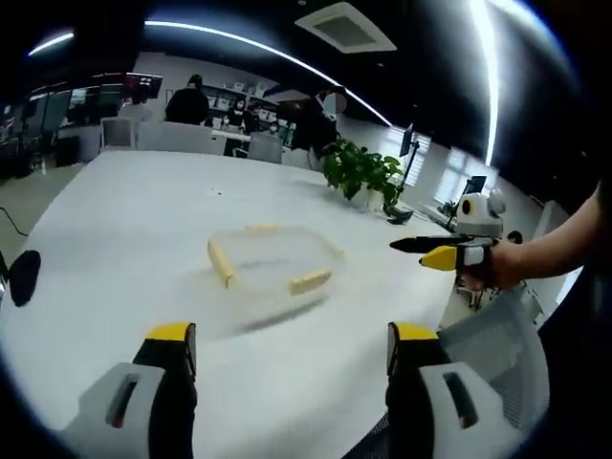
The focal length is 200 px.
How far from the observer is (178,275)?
233 millimetres

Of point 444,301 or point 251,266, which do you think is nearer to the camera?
point 251,266

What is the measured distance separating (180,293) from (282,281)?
151mm

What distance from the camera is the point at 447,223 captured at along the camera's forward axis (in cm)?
259.3

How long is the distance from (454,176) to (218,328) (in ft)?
18.90

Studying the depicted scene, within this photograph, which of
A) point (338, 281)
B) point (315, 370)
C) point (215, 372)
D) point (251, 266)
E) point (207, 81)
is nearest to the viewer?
point (215, 372)

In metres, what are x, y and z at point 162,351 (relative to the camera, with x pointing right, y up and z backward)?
(-0.062, -0.054, -0.062)

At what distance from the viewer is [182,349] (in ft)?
0.22

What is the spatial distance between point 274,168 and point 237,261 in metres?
0.89

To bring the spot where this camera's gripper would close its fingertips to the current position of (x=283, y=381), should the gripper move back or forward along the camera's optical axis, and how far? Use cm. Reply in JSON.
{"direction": "forward", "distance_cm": 3.7}

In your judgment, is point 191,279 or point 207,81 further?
point 207,81

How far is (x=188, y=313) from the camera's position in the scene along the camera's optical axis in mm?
193

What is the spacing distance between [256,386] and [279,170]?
104.9 cm

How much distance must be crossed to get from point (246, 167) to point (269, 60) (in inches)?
205.50

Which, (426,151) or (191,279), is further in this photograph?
(426,151)

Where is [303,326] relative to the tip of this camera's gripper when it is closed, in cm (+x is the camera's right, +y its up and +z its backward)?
(0.5, -7.0, -11.3)

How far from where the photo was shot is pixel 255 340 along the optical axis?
0.20 metres

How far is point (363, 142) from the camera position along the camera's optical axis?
5.57 m

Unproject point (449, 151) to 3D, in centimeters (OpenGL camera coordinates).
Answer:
(395.4, 212.6, -400.9)

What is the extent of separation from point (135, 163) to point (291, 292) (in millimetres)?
787

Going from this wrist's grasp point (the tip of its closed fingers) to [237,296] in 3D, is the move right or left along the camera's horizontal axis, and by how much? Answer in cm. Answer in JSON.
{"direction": "left", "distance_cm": 8.0}

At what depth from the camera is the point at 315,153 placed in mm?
1552

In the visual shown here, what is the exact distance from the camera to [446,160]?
4.11 m

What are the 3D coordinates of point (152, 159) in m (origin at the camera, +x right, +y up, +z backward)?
(-0.629, 0.305, -0.645)

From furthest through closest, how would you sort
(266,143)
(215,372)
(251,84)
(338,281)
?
(251,84) → (266,143) → (338,281) → (215,372)

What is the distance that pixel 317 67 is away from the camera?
3.94 meters

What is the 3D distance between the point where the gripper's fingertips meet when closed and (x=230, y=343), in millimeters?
114
